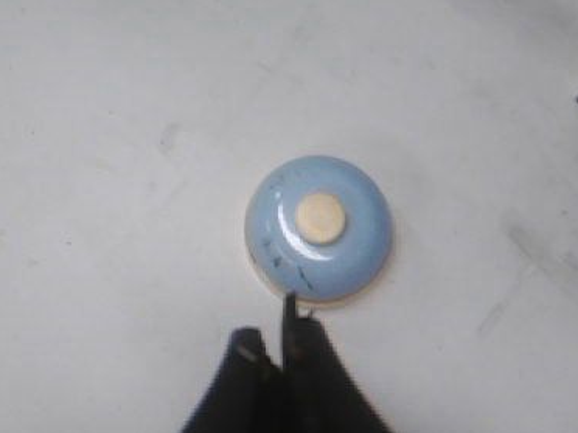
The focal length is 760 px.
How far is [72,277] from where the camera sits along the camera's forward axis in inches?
12.68

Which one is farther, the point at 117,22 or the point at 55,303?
the point at 117,22

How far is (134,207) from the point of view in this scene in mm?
328

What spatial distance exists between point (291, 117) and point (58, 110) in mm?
103

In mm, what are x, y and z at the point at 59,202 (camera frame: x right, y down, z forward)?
(-99, -6, 328)

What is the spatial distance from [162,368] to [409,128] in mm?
147

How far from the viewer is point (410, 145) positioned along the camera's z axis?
335 mm

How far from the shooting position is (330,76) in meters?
0.340

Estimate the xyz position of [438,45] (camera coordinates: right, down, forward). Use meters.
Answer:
(0.067, -0.077, 0.343)

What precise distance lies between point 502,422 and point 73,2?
0.850 feet

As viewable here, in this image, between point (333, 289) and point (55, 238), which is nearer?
point (333, 289)

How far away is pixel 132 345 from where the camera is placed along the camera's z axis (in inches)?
12.50

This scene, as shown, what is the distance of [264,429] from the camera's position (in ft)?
0.286

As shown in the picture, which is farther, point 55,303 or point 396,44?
point 396,44

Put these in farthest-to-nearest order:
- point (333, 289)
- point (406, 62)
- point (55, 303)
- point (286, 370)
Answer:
1. point (406, 62)
2. point (55, 303)
3. point (333, 289)
4. point (286, 370)

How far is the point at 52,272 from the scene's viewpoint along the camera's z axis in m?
0.322

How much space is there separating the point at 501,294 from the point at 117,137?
0.581ft

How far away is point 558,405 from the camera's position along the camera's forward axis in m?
0.317

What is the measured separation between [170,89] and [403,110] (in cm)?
10.4

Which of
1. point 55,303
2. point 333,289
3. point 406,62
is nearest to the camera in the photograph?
point 333,289

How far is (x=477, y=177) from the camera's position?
1.092ft

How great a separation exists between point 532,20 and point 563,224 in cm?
9.3

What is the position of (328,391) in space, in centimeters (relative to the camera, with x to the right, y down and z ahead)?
(0.5, 2.1, 9.2)
